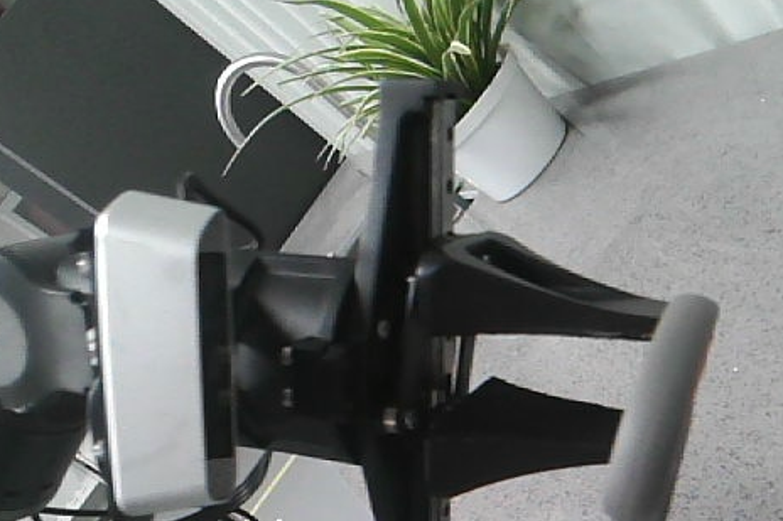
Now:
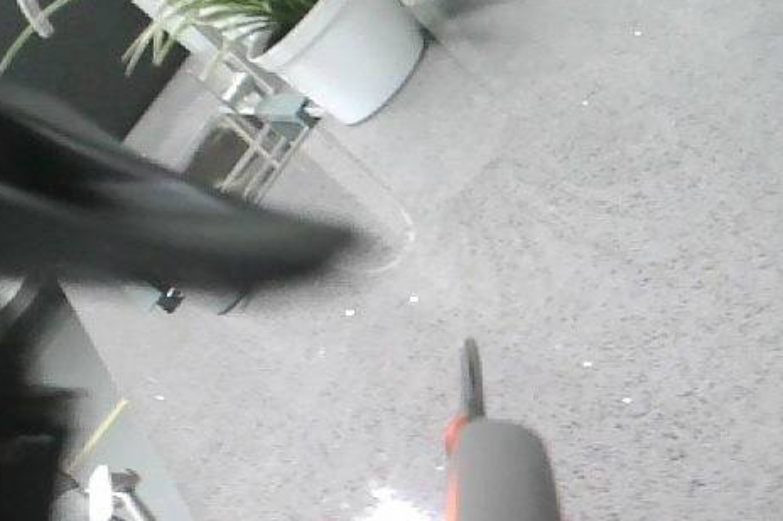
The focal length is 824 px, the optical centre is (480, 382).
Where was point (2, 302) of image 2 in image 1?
moved
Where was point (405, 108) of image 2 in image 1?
[552, 183]
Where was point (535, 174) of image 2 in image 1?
[677, 224]
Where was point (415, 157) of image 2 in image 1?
[565, 222]
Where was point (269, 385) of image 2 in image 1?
hidden
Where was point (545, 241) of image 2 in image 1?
[690, 277]
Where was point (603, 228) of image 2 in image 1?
[742, 260]
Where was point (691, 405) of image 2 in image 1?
out of view
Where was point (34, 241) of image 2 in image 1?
moved
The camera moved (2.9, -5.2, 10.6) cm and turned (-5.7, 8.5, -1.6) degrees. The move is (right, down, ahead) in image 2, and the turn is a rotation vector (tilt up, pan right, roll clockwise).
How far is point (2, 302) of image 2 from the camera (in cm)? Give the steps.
In image 1: it moved, so can't triangulate
Depth ≈ 15.8 cm
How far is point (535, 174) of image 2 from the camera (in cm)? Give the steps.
In image 1: (677, 224)
Lens distortion: small
Without the rotation = (677, 224) rotated by (5.7, -8.5, 1.6) degrees = (560, 146)
Parallax in y = 146 - 174 = -28 px
Pixels from centre = 146 - 382 = -236 px
Depth = (focal length × move down - pixels from centre × move ahead) / parallax = (824 × (-5.2) - (-236) × 10.6) / (-28) = (-4284.8 - (-2501.6)) / (-28) = -1783.2 / (-28) = 63.7 cm
